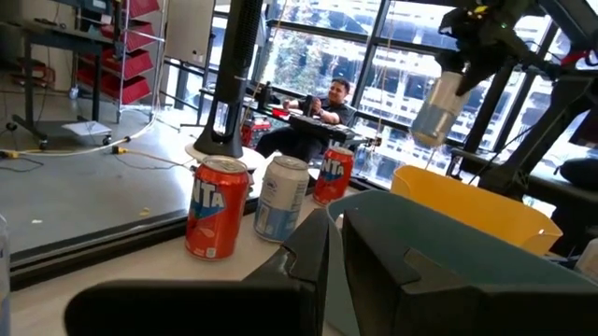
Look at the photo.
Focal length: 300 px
Find the true width of the silver can at (287, 175). Report lengths in centimetres. Leave out the unit.
Answer: 6.3
Is it the yellow bin at (489, 211) or the silver can at (287, 175) that's farther from the camera?
Answer: yellow bin
length the red can at (220, 185) please
Report lengths in centimetres. Leave out the unit.
Answer: 12.9
Tell me how wide the red can at (220, 185) is. Report lengths in centimetres. Leave out the unit.
Answer: 6.3
How far back from the lens is the red can at (220, 185)? Report lengths in centimetres. Leave out the unit.
Answer: 35.1
